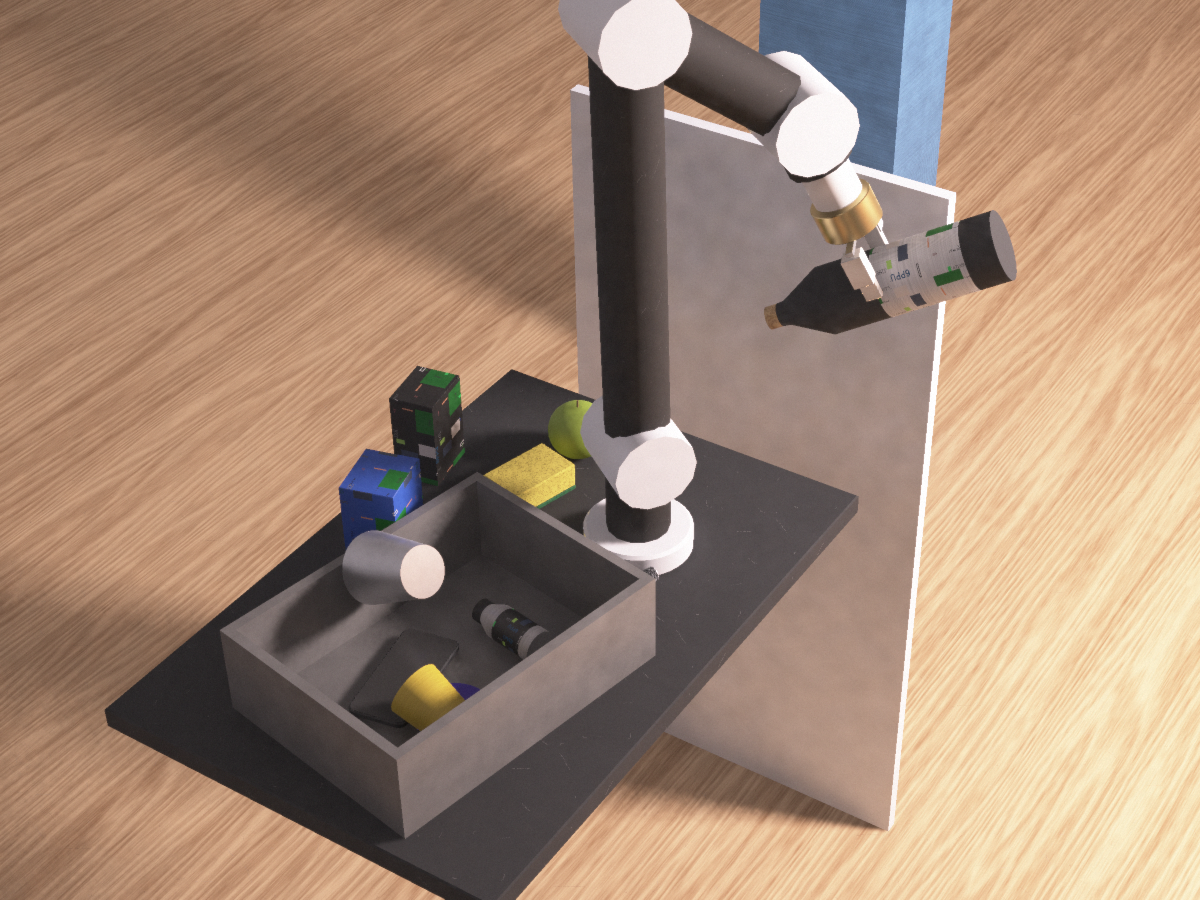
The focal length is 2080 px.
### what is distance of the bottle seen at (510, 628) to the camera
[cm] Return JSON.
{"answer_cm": 245}

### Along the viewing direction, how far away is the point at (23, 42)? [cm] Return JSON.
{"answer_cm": 567}

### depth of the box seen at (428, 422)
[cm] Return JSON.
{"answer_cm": 269}

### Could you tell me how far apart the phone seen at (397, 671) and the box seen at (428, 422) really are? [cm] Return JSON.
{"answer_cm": 39}

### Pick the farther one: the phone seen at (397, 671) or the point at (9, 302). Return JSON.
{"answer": "point at (9, 302)"}

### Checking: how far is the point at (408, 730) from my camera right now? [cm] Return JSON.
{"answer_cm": 238}

